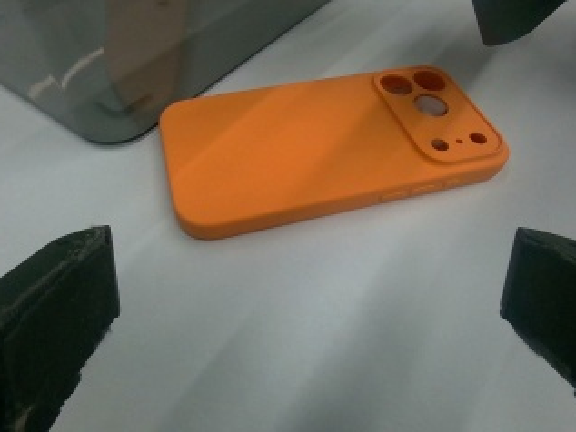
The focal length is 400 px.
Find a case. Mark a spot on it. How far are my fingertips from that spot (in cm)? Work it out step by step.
Where the fingertips would meet: at (307, 240), depth ≈ 11.4 cm
Case: at (326, 149), depth ≈ 17.4 cm
Ahead = object depth - fingertip depth = 17.4 - 11.4 = 6.0 cm
Right of the fingertips ≈ 1.3 cm
Down from the fingertips ≈ -3.6 cm
Distance = √(ahead² + right² + down²) = √(6.0² + 1.3² + (-3.6)²) = 7.1 cm
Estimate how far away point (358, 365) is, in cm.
13.3
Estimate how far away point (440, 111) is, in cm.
19.3
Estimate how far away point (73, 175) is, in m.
0.175
